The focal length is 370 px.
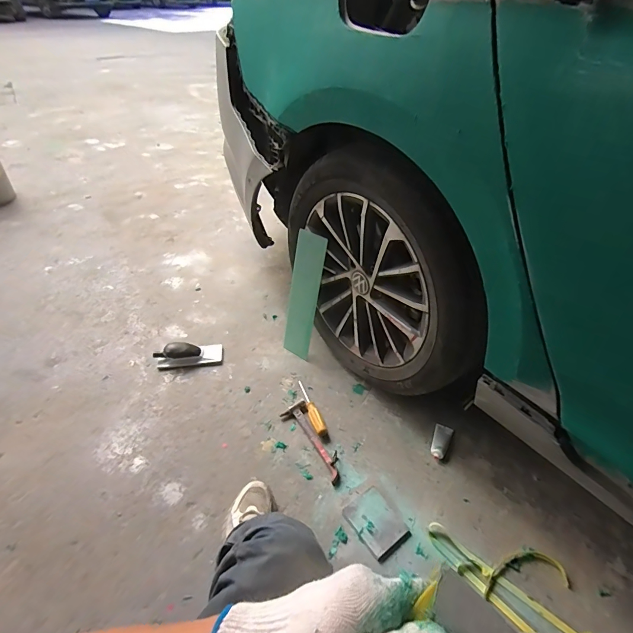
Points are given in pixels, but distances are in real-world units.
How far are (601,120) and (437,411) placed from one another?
76.1cm

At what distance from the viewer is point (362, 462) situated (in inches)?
36.16

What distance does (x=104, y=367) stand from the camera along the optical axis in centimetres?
113.5

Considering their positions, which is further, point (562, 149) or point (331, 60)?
point (331, 60)

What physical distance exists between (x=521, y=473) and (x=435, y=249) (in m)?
0.596

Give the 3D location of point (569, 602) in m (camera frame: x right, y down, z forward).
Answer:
(0.482, 0.544, 0.706)

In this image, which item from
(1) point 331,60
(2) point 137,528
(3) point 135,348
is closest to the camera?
(1) point 331,60

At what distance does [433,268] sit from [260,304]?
0.773m

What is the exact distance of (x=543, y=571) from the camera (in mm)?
740

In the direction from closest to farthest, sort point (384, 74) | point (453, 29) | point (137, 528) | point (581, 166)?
1. point (581, 166)
2. point (453, 29)
3. point (384, 74)
4. point (137, 528)

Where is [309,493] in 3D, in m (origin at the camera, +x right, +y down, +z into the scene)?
(-0.016, 0.412, 0.865)

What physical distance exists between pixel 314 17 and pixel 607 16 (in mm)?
537

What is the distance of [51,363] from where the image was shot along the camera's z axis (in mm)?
1125

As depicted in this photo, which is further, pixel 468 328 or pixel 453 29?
pixel 468 328

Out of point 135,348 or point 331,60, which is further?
point 135,348

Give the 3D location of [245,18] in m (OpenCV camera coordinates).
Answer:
(-0.182, -0.765, 0.952)

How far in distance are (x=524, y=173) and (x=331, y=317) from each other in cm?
67.6

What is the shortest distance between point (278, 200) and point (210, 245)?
62.7 cm

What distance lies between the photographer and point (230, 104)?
3.650 feet

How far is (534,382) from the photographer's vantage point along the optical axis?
622 millimetres

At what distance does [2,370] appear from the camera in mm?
1096

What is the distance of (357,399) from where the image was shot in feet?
3.472

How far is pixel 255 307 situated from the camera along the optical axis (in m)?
1.352
